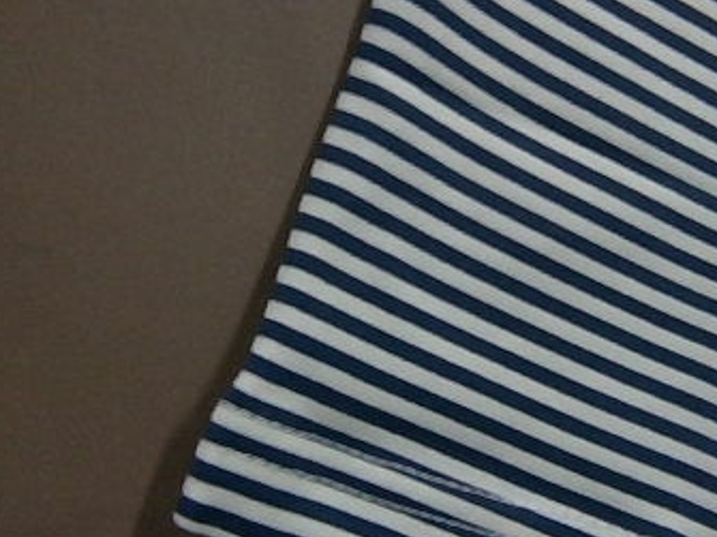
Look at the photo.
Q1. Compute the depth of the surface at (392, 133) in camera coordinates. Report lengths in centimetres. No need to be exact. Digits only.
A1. 17

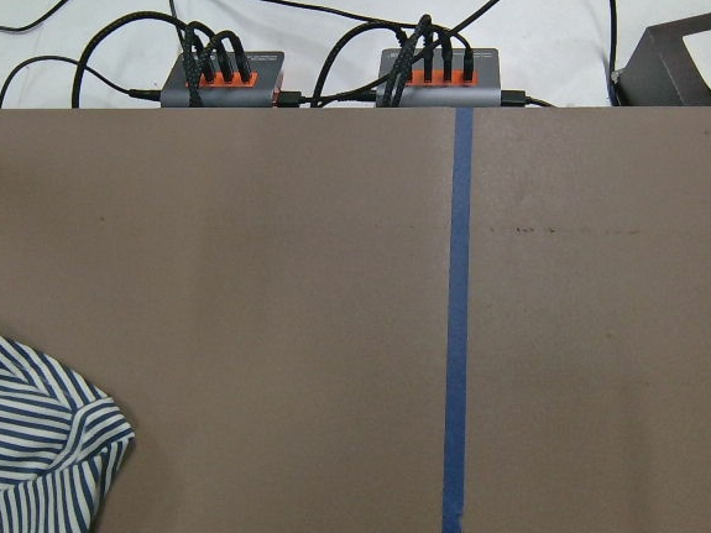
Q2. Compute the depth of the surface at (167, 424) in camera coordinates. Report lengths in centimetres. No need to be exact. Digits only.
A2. 30

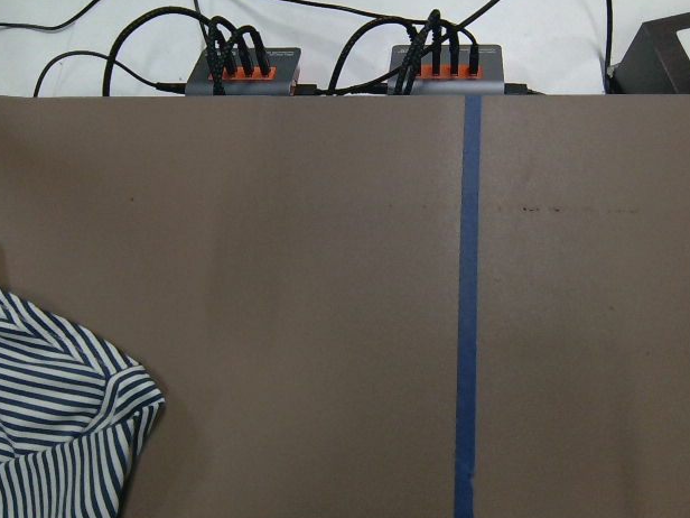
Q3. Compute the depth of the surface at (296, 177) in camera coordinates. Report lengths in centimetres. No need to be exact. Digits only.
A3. 33

